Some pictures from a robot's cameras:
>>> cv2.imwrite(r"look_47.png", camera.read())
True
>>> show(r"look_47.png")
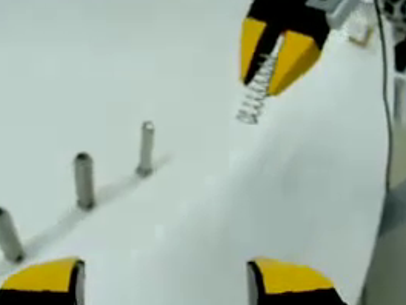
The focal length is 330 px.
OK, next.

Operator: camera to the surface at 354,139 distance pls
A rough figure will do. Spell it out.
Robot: forty-four centimetres
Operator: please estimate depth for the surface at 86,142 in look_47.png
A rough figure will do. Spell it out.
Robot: thirty-three centimetres
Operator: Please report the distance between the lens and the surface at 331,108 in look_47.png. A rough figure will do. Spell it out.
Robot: forty-nine centimetres
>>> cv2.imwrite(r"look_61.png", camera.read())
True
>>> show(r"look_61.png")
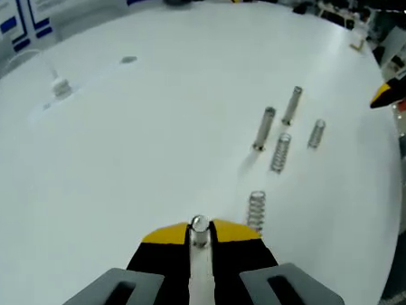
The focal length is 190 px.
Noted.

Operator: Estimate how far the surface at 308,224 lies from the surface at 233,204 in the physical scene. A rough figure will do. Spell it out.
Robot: eight centimetres
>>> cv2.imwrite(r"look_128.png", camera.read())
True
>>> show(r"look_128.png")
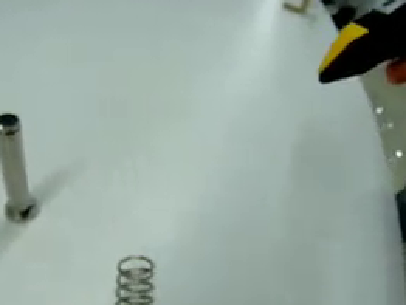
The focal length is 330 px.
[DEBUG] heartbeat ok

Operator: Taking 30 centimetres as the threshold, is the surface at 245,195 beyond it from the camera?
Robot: no
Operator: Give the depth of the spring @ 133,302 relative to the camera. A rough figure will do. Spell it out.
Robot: thirteen centimetres
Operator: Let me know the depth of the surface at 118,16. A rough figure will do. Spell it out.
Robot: forty-one centimetres
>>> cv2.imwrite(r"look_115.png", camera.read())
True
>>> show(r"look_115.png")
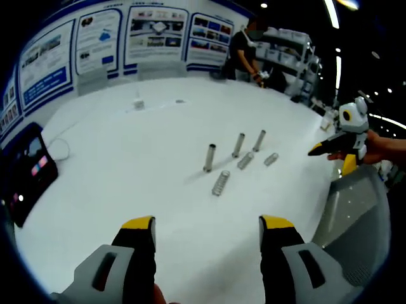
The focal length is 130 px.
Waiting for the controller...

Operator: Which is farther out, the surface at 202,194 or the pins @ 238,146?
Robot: the pins @ 238,146
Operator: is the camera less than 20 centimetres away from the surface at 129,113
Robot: no
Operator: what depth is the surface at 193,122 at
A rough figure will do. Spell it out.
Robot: thirty-nine centimetres
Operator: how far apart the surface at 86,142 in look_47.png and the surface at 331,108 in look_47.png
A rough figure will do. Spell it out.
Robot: thirty-seven centimetres
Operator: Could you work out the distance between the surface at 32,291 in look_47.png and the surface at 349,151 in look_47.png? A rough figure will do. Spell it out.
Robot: forty-one centimetres
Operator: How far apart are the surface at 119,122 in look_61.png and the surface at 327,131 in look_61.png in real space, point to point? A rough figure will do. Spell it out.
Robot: thirty centimetres
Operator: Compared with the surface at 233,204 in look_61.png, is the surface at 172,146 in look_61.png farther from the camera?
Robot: yes
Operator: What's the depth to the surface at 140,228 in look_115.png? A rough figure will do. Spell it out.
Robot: eight centimetres
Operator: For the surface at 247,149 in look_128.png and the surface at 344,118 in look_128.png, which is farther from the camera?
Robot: the surface at 344,118 in look_128.png
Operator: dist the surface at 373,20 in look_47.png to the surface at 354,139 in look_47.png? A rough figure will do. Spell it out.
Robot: fifty-five centimetres
